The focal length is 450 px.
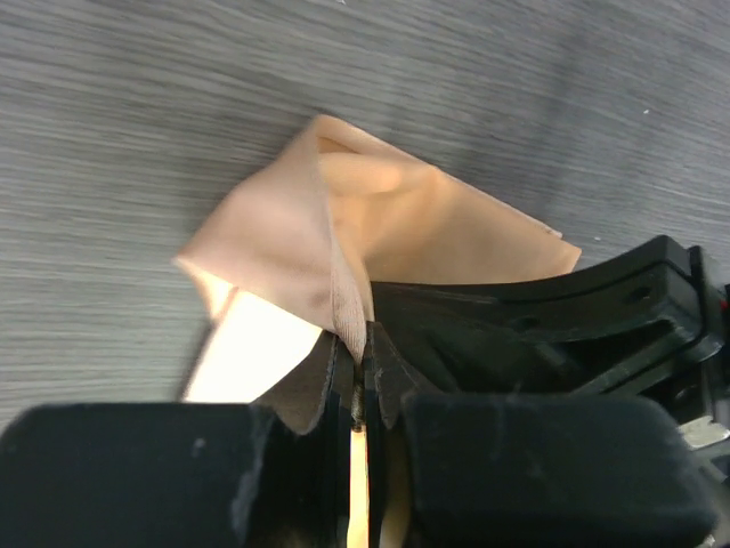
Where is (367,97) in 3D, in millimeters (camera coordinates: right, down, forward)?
(1, -66, 166)

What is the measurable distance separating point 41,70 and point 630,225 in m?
0.265

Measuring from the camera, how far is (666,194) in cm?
23.9

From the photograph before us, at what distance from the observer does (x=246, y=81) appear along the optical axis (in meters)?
0.151

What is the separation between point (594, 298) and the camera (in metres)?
0.133

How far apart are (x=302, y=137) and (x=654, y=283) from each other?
0.121m

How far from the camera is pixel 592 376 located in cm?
13.0

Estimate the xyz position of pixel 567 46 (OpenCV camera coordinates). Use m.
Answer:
(0.083, -0.095, 0.182)

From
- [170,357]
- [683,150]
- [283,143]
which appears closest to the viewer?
[283,143]

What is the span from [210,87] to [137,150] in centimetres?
3.2

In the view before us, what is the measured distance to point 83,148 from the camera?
0.144m

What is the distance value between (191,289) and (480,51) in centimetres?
14.6

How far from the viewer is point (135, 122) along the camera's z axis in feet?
0.478

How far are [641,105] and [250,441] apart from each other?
240 mm

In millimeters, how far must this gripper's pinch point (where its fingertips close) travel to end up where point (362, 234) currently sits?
54

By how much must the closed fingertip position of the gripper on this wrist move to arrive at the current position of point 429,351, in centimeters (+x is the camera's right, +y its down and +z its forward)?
(2.7, 1.0, 2.1)

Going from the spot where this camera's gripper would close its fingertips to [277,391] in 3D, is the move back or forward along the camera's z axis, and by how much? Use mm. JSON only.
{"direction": "back", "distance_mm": 61}

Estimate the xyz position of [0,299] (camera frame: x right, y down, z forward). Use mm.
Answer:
(-129, 8, 156)

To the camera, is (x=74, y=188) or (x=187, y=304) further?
(x=187, y=304)

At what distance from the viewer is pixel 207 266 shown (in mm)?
162

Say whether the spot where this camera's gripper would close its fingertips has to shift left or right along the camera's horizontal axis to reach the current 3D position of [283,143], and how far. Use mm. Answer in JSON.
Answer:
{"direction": "left", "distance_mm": 27}

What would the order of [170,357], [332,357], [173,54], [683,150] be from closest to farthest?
[332,357] < [173,54] < [170,357] < [683,150]

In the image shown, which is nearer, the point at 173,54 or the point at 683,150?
the point at 173,54

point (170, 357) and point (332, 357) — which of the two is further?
point (170, 357)

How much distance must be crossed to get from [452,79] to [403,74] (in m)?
0.021

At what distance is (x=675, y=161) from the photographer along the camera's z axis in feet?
0.757

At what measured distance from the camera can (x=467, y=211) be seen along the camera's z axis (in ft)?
0.665
